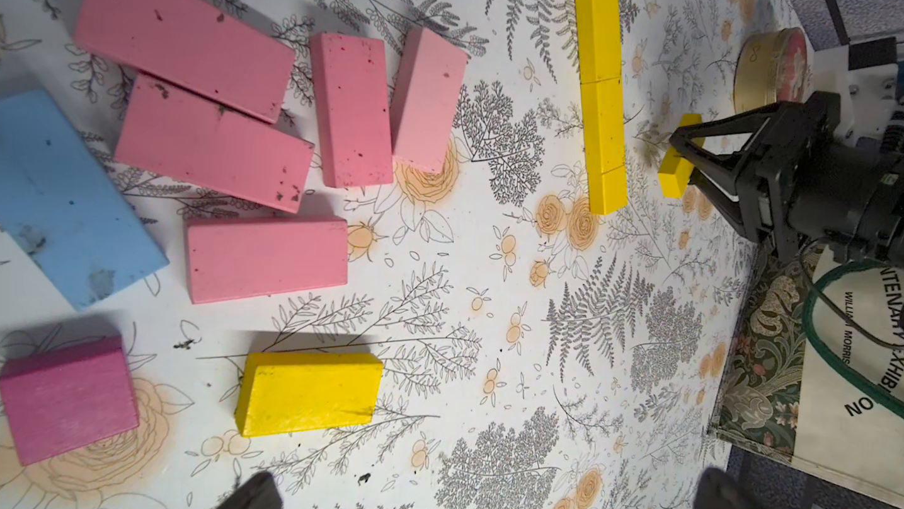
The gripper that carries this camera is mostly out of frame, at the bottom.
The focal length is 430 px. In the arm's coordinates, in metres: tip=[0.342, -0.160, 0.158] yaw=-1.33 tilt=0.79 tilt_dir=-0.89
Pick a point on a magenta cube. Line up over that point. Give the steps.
Magenta cube: at (67, 397)
Spot straight below the gripper: (282, 327)
Offset right in the image: about -0.071 m
Offset up in the image: about -0.001 m
Image right, in the arm's axes = (cos(yaw), sin(yaw)) = (cos(-1.33), sin(-1.33)) = (0.238, -0.971)
Image up, in the arm's axes = (-sin(yaw), cos(yaw)) = (0.971, 0.238)
Move = offset right * image right + offset up * image up = -0.071 * (0.238, -0.971) + (-0.001) * (0.971, 0.238) = (-0.018, 0.069) m
New position = tip + move = (0.342, -0.160) + (-0.018, 0.069) = (0.324, -0.091) m
Length of the move = sqrt((-0.018)^2 + 0.069^2) = 0.071 m
Lined up before the move (within 0.02 m)? 0.071 >= 0.02, so no
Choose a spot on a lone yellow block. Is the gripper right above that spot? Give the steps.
Lone yellow block: at (310, 393)
Spot straight below the gripper: (282, 327)
Offset right in the image: about 0.006 m
Offset up in the image: about -0.027 m
Image right, in the arm's axes = (cos(yaw), sin(yaw)) = (cos(-1.33), sin(-1.33)) = (0.238, -0.971)
Image up, in the arm's axes = (-sin(yaw), cos(yaw)) = (0.971, 0.238)
Move = offset right * image right + offset up * image up = 0.006 * (0.238, -0.971) + (-0.027) * (0.971, 0.238) = (-0.025, -0.012) m
New position = tip + move = (0.342, -0.160) + (-0.025, -0.012) = (0.317, -0.172) m
Length of the move = sqrt((-0.025)^2 + (-0.012)^2) = 0.028 m
Lined up (within 0.02 m)? 0.028 >= 0.02, so no
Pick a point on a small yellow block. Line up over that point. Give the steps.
Small yellow block: at (678, 173)
Spot straight below the gripper: (282, 327)
Offset right in the image: about 0.291 m
Offset up in the image: about 0.065 m
Image right, in the arm's axes = (cos(yaw), sin(yaw)) = (cos(-1.33), sin(-1.33)) = (0.238, -0.971)
Image up, in the arm's axes = (-sin(yaw), cos(yaw)) = (0.971, 0.238)
Move = offset right * image right + offset up * image up = 0.291 * (0.238, -0.971) + 0.065 * (0.971, 0.238) = (0.132, -0.267) m
New position = tip + move = (0.342, -0.160) + (0.132, -0.267) = (0.474, -0.427) m
Length of the move = sqrt(0.132^2 + (-0.267)^2) = 0.298 m
Lined up before the move (within 0.02 m)? 0.298 >= 0.02, so no
